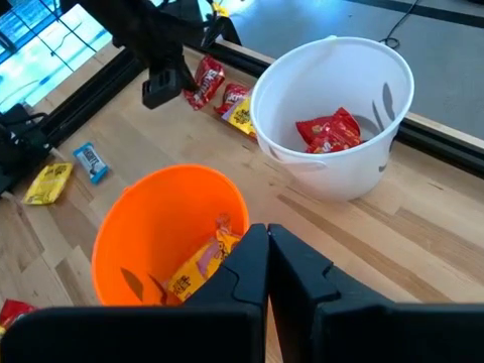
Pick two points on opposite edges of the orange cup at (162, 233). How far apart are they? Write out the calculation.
Real size ≈ 14.6 cm
Edges: (100, 300), (220, 173)
Size in pixels = √((220 − 100)² + (300 − 173)²) = 175 px
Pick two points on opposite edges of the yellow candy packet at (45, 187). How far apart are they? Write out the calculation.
Real size ≈ 7.5 cm
Edges: (37, 203), (60, 163)
Size in pixels = √((60 − 37)² + (203 − 163)²) = 46 px
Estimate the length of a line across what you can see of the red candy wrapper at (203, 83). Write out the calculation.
Real size ≈ 4.0 cm
Edges: (195, 77), (215, 92)
Size in pixels = √((215 − 195)² + (92 − 77)²) = 25 px
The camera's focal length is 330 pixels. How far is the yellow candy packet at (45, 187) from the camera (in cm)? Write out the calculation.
Distance = focal length × real size ÷ size in pixels = 330 × 7.5 ÷ 46 = 53.8 cm
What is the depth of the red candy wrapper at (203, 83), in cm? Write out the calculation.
Distance = focal length × real size ÷ size in pixels = 330 × 4.0 ÷ 25 = 52.8 cm
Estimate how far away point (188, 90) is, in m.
0.494
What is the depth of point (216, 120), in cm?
49.5
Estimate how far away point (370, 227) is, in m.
0.339
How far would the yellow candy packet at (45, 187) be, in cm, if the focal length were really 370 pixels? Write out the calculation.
Distance = focal length × real size ÷ size in pixels = 370 × 7.5 ÷ 46 = 60.3 cm
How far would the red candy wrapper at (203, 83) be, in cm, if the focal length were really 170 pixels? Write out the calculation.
Distance = focal length × real size ÷ size in pixels = 170 × 4.0 ÷ 25 = 27.2 cm
